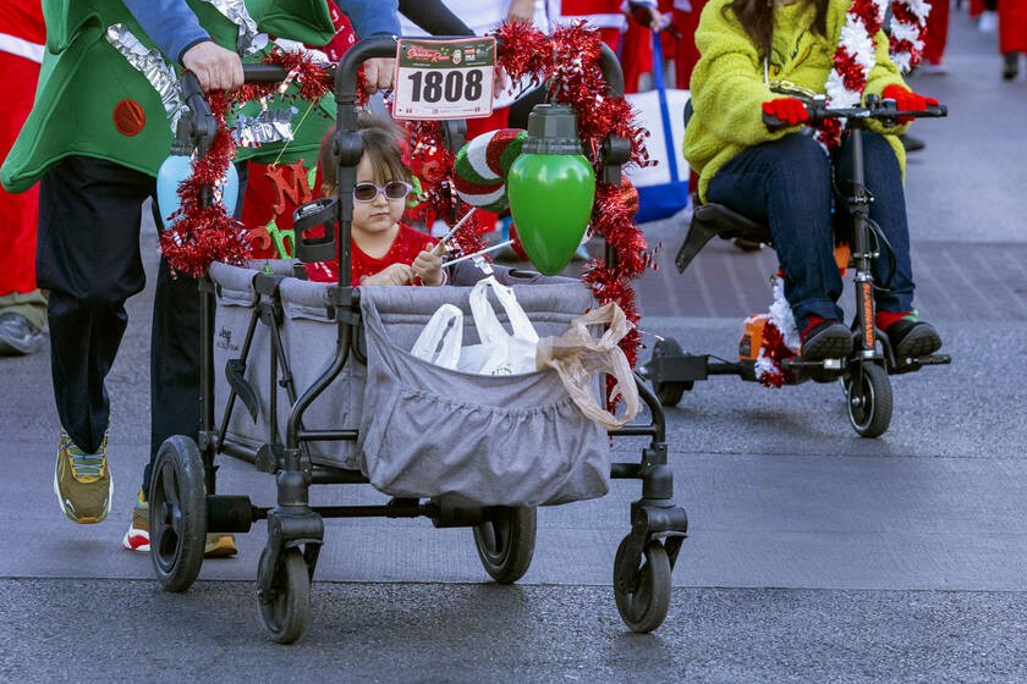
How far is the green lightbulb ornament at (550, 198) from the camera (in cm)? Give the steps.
Opposite edges: (536, 104), (566, 266)
Actual size ≈ 30.9 cm
Size in the image = sqrt((566 - 536)^2 + (266 - 104)^2) = 165 px
Focal length ≈ 4730 px
Distance = focal length * actual size / size in the image = 4730 * 30.9 / 165 = 885.8 cm
